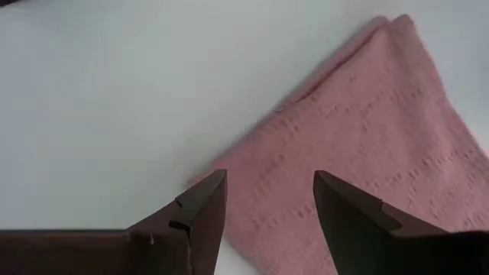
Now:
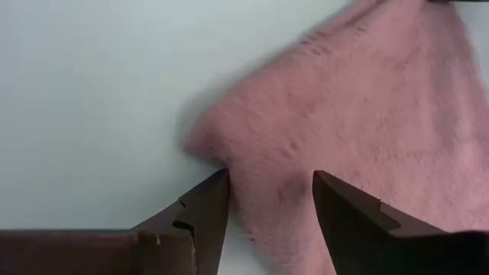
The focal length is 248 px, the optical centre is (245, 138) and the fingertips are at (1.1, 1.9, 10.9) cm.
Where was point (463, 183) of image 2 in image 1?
[445, 198]
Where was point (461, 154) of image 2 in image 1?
[439, 173]
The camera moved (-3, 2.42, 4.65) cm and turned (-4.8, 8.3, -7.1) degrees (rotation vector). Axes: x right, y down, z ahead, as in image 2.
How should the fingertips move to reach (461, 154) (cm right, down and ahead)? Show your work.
Same point in image 1: (439, 173)
Lens distortion: small
With the camera's turn undone = (439, 173) rotated by (4.8, -8.3, 7.1) degrees = (381, 169)
Shift in x = 381 − 461 = -80 px
Pixels from centre = 381 − 245 = 136 px
Depth = (focal length × move right − pixels from centre × move ahead) ÷ shift = (248 × (-3) − 136 × 4.65) ÷ (-80) = (-744 − 632.4) ÷ (-80) = -1376.4 ÷ (-80) = 17.2 cm
Right of the camera ≈ 15.2 cm
Down from the camera ≈ 1.1 cm
From the fingertips = (right, down, depth) − fingertips = (15.2, 1.1, 17.2) − (1.1, 1.9, 10.9) = (14.1, -0.8, 6.3) cm
Is that point where the fingertips would close? no
